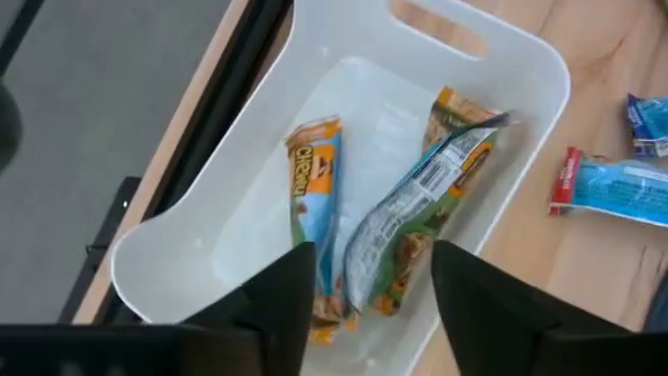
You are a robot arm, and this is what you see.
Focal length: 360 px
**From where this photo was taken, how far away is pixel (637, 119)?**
About 21.1 cm.

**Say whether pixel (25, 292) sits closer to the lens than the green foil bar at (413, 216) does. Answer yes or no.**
no

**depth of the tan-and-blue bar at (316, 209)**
About 20.3 cm from the camera.

